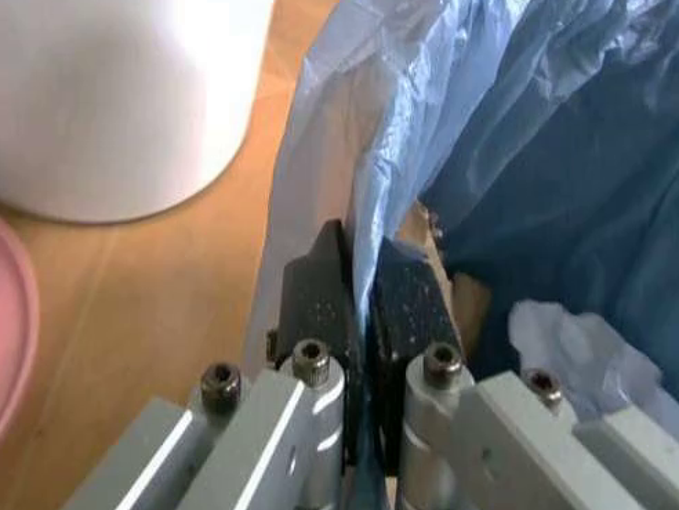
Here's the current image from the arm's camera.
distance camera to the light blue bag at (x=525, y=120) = 8.2 inches
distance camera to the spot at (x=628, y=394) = 9.5 inches
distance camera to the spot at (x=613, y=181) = 8.9 inches
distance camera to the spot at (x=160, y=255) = 17.0 inches
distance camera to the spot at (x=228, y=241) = 18.4 inches
